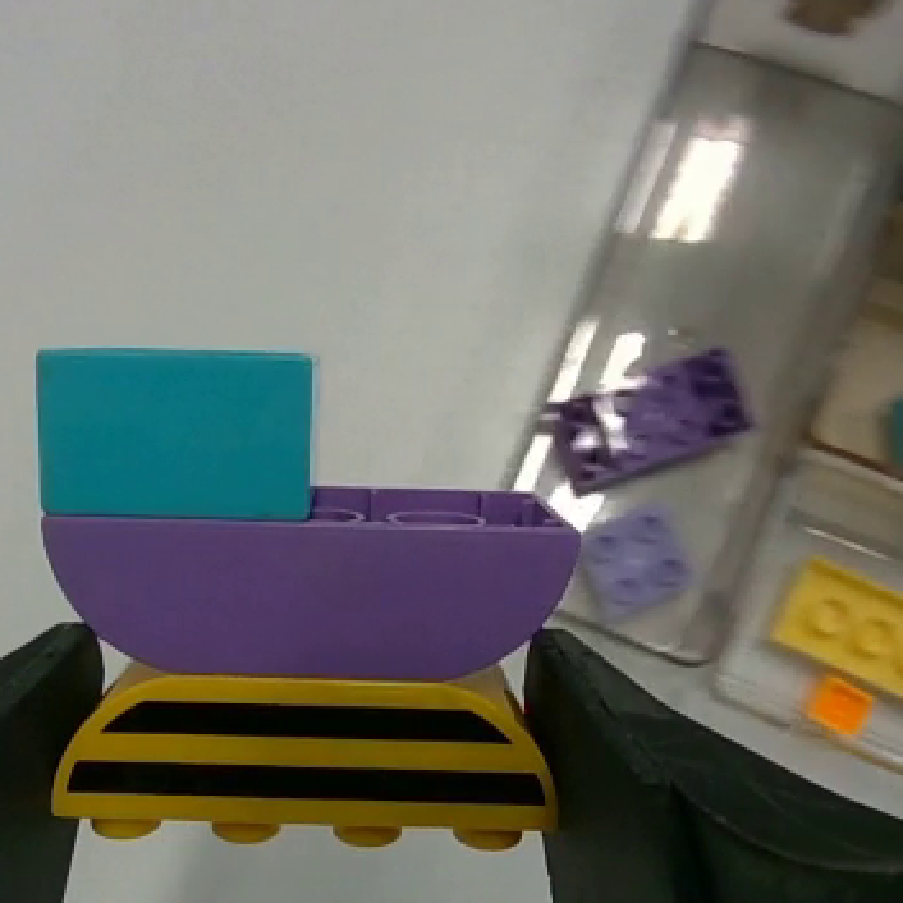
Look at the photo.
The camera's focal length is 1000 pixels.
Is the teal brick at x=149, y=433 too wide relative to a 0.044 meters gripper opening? nope
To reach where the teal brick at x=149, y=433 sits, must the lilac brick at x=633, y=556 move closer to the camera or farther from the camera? closer
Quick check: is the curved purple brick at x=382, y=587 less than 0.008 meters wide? nope
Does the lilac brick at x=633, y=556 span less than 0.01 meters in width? nope
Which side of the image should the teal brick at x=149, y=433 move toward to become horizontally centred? right
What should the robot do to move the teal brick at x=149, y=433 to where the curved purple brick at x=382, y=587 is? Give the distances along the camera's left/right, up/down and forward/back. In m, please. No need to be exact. 0.03 right, 0.02 down, 0.00 forward
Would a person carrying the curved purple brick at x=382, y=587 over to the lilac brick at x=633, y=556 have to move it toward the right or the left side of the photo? right
